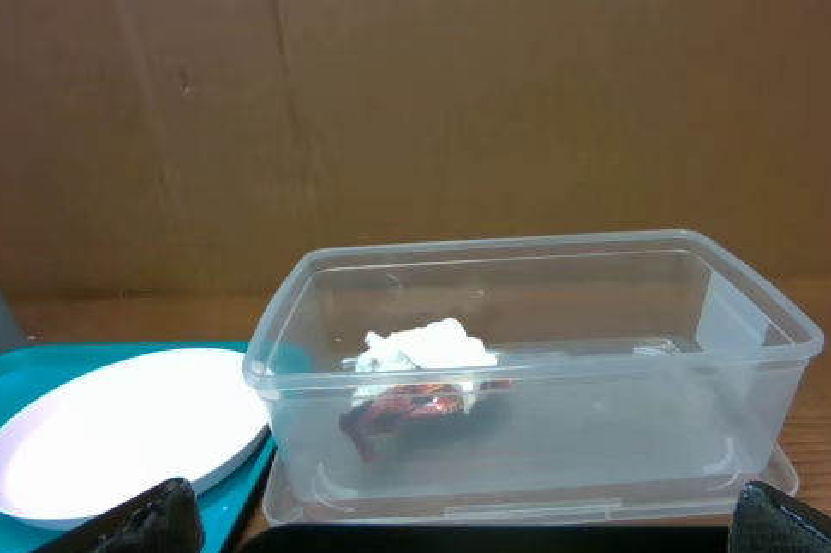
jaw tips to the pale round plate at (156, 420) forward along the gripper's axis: 264mm
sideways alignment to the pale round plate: left by 229mm
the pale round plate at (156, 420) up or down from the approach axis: down
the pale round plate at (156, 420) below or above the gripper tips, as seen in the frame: above
